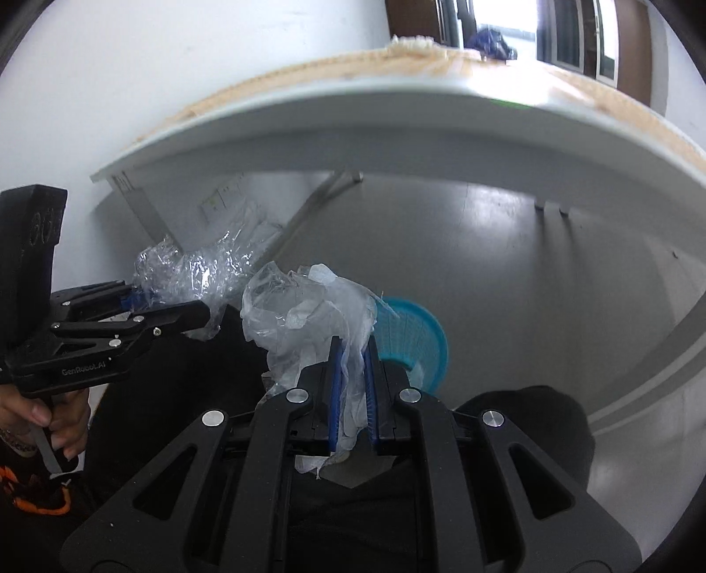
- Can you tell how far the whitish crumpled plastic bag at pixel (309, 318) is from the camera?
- ~13.1 cm
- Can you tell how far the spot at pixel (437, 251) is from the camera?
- ~104.9 cm
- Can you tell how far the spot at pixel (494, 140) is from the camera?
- ~11.4 cm
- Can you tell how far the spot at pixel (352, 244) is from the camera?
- ~115.8 cm
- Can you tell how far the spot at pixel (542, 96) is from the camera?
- ~10.2 cm
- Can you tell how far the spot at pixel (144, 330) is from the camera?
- ~11.8 cm
